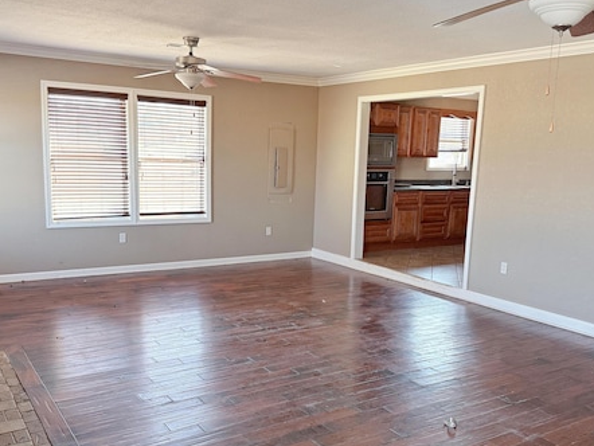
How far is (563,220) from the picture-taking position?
5077mm

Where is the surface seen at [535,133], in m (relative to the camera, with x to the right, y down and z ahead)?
(2.20, -0.82, 5.30)

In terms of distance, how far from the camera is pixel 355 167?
296 inches

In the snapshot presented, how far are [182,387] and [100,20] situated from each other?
9.34 feet

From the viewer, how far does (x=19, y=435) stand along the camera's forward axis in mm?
2911

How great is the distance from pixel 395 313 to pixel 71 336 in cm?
288

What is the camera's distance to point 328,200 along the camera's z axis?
7.98m

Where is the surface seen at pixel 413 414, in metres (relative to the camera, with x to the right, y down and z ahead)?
(0.68, 1.12, 3.27)

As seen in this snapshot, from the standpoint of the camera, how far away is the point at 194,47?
17.7 feet

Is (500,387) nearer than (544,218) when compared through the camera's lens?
Yes

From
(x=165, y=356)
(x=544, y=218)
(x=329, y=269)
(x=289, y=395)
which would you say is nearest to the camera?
(x=289, y=395)

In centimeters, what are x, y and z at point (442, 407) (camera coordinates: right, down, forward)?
(88, 112, 337)

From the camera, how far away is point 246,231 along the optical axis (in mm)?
7666

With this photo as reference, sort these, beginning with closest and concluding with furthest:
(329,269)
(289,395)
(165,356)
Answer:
(289,395)
(165,356)
(329,269)

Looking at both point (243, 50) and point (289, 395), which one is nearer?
point (289, 395)

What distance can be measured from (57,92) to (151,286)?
7.53 ft

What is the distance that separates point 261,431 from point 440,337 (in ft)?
7.21

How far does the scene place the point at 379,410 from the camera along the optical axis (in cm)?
332

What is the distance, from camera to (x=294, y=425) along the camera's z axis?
10.2 ft

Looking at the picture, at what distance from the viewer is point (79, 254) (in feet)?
21.5

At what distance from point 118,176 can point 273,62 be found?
2199 mm

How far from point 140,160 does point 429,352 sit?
4163 mm
